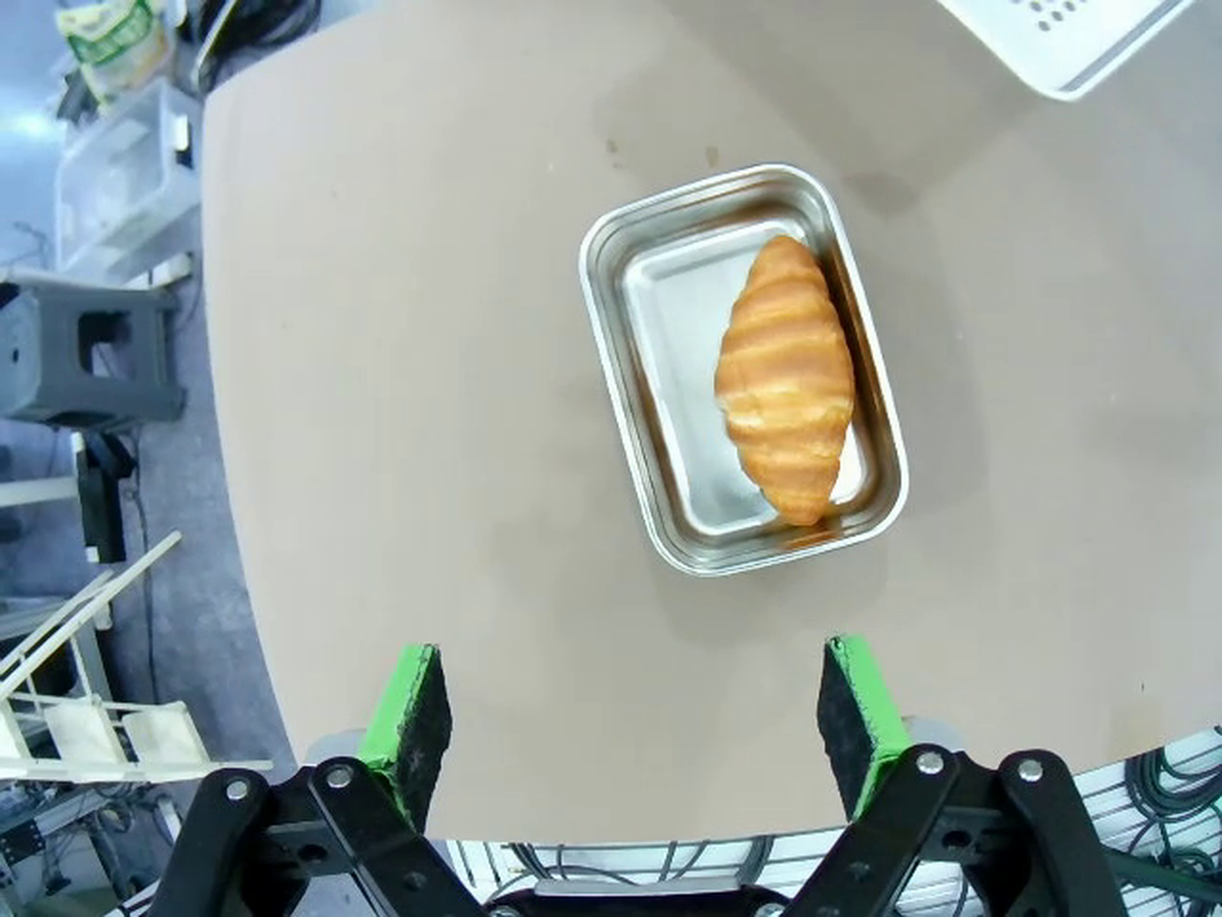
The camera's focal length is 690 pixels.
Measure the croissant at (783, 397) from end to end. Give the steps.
Physical span ≈ 14.5 cm
Opposite edges: (783, 237), (783, 518)
Apparent span = 518 - 237 = 281 px
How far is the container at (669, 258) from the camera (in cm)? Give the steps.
Physical span ≈ 19.0 cm
Opposite edges: (694, 184), (794, 558)
Apparent span = sqrt((794 - 694)^2 + (558 - 184)^2) = 387 px
Distance from the camera = focal length * physical span / apparent span = 690 * 19.0 / 387 = 33.9 cm
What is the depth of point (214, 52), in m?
1.378
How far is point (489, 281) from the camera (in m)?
0.400
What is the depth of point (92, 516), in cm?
151.8
